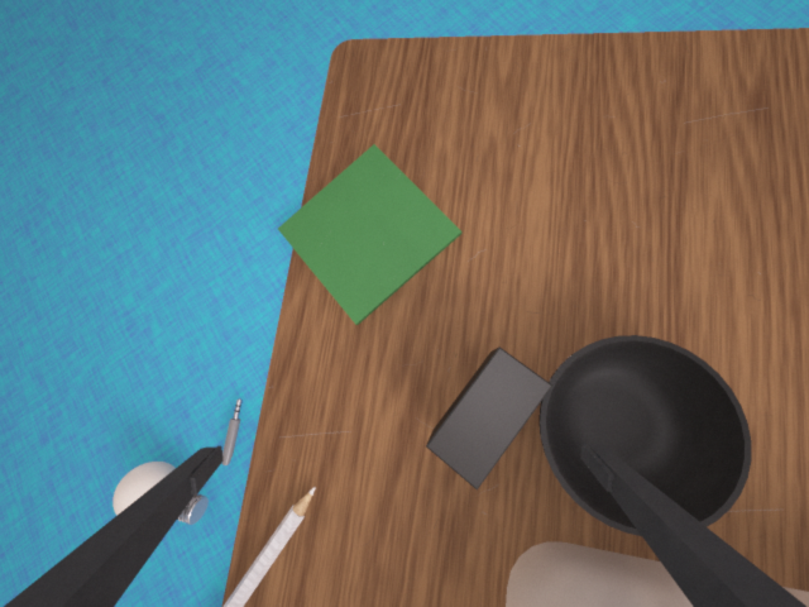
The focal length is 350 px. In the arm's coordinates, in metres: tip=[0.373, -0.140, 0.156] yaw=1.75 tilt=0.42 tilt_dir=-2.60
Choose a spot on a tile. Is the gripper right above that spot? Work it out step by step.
Tile: pixel (368, 233)
Spot straight below the gripper: (434, 406)
Gap right in the image ≈ -0.044 m
Gap up in the image ≈ 0.121 m
Image right, in the arm's axes = (cos(yaw), sin(yaw)) = (cos(1.75), sin(1.75)) = (-0.178, 0.984)
Image up, in the arm's axes = (-sin(yaw), cos(yaw)) = (-0.984, -0.178)
Move = gap right * image right + gap up * image up = -0.044 * (-0.178, 0.984) + 0.121 * (-0.984, -0.178) = (-0.111, -0.065) m
Target = tip + move = (0.373, -0.140) + (-0.111, -0.065) = (0.262, -0.205) m
Length of the move = sqrt((-0.111)^2 + (-0.065)^2) = 0.129 m
Lined up (within 0.02 m)? 0.129 >= 0.02, so no
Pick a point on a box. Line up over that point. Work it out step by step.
Box: pixel (487, 416)
Spot straight below the gripper: (434, 406)
Gap right in the image ≈ 0.030 m
Gap up in the image ≈ 0.000 m
Image right, in the arm's axes = (cos(yaw), sin(yaw)) = (cos(1.75), sin(1.75)) = (-0.178, 0.984)
Image up, in the arm's axes = (-sin(yaw), cos(yaw)) = (-0.984, -0.178)
Move = gap right * image right + gap up * image up = 0.030 * (-0.178, 0.984) + 0.000 * (-0.984, -0.178) = (-0.005, 0.030) m
Target = tip + move = (0.373, -0.140) + (-0.005, 0.030) = (0.368, -0.110) m
Length of the move = sqrt((-0.005)^2 + 0.030^2) = 0.030 m
Lined up before the move (within 0.02 m)? 0.030 >= 0.02, so no
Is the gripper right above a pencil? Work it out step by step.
Pencil: pixel (269, 553)
Spot straight below the gripper: (434, 406)
Gap right in the image ≈ -0.105 m
Gap up in the image ≈ -0.089 m
Image right, in the arm's axes = (cos(yaw), sin(yaw)) = (cos(1.75), sin(1.75)) = (-0.178, 0.984)
Image up, in the arm's axes = (-sin(yaw), cos(yaw)) = (-0.984, -0.178)
Move = gap right * image right + gap up * image up = -0.105 * (-0.178, 0.984) + (-0.089) * (-0.984, -0.178) = (0.106, -0.087) m
Target = tip + move = (0.373, -0.140) + (0.106, -0.087) = (0.479, -0.227) m
Length of the move = sqrt(0.106^2 + (-0.087)^2) = 0.137 m
Lined up (within 0.02 m)? 0.137 >= 0.02, so no
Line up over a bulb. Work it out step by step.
Bulb: pixel (148, 478)
Spot straight below the gripper: (434, 406)
Gap right in the image ≈ -0.178 m
Gap up in the image ≈ -0.043 m
Image right, in the arm's axes = (cos(yaw), sin(yaw)) = (cos(1.75), sin(1.75)) = (-0.178, 0.984)
Image up, in the arm's axes = (-sin(yaw), cos(yaw)) = (-0.984, -0.178)
Move = gap right * image right + gap up * image up = -0.178 * (-0.178, 0.984) + (-0.043) * (-0.984, -0.178) = (0.074, -0.167) m
Target = tip + move = (0.373, -0.140) + (0.074, -0.167) = (0.447, -0.307) m
Length of the move = sqrt(0.074^2 + (-0.167)^2) = 0.183 m
Lined up before the move (within 0.02 m)? 0.183 >= 0.02, so no
